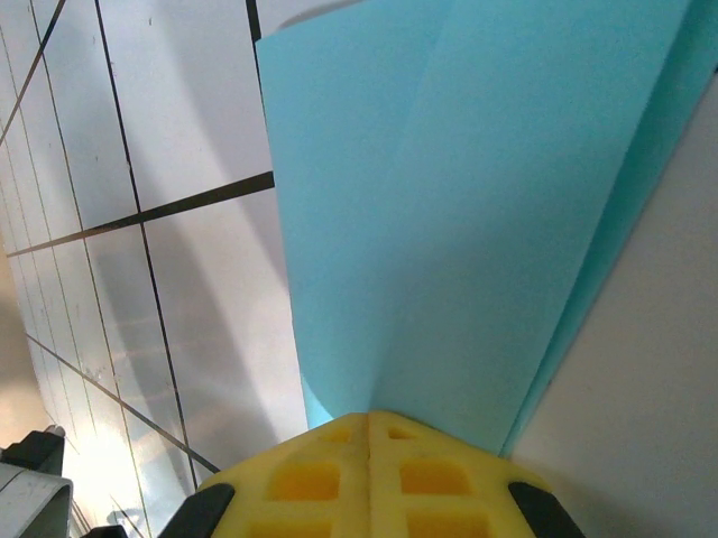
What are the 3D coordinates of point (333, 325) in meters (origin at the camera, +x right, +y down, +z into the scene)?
(-0.005, 0.011, 0.094)

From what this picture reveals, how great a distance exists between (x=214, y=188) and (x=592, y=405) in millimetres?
108

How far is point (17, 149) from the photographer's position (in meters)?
0.35

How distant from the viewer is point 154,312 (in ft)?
0.61

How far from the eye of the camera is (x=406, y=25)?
67 millimetres

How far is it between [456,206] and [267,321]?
0.07 m

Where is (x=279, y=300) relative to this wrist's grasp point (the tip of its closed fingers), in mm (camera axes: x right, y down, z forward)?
(-22, -27, 20)

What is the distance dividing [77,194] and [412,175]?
0.23m

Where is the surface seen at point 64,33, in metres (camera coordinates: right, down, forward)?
(-0.135, -0.110, 0.201)

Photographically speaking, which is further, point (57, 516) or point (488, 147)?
point (57, 516)

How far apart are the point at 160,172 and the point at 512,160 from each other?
12.9 cm

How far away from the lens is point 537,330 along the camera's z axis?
64 millimetres

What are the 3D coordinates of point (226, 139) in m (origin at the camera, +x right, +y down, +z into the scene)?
(-0.035, -0.035, 0.117)

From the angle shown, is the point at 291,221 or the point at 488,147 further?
the point at 291,221

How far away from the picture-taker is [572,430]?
0.06 m

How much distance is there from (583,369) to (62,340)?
419 millimetres

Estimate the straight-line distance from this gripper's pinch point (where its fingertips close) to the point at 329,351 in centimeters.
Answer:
2.0

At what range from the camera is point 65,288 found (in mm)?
315

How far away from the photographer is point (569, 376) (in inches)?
2.46

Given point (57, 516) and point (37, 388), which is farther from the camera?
point (37, 388)

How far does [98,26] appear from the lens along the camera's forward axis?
0.17 metres

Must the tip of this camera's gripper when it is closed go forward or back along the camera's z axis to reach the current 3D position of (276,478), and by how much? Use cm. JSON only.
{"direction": "back", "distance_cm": 2.4}

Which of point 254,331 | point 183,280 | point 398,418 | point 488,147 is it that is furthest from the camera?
point 183,280

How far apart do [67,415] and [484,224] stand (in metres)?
0.49

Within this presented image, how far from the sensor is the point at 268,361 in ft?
0.41

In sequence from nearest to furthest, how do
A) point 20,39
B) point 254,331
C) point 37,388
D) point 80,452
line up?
point 254,331 → point 20,39 → point 80,452 → point 37,388

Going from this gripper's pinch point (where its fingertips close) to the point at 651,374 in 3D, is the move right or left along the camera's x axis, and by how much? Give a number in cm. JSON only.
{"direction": "right", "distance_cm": 3.4}
